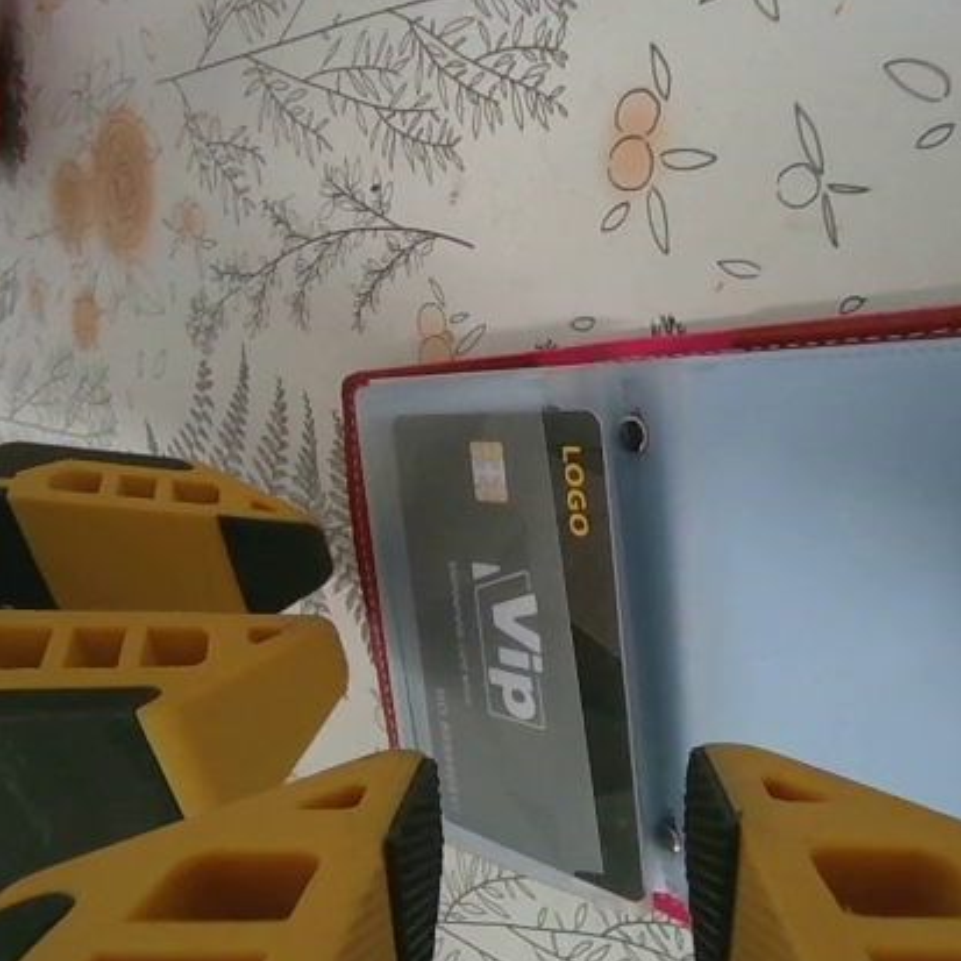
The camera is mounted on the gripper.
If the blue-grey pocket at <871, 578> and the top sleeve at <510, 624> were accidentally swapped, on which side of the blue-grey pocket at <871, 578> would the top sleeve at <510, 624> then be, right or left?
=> right
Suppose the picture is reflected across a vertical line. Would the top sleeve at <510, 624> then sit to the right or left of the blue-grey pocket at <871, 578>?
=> right
